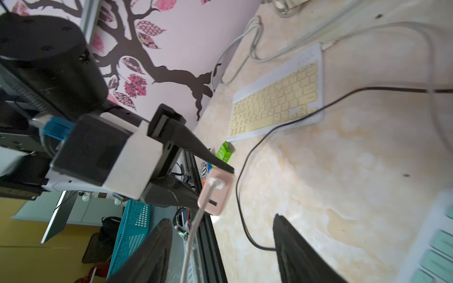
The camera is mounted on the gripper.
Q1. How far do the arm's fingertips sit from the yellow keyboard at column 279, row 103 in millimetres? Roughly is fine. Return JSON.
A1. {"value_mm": 284}

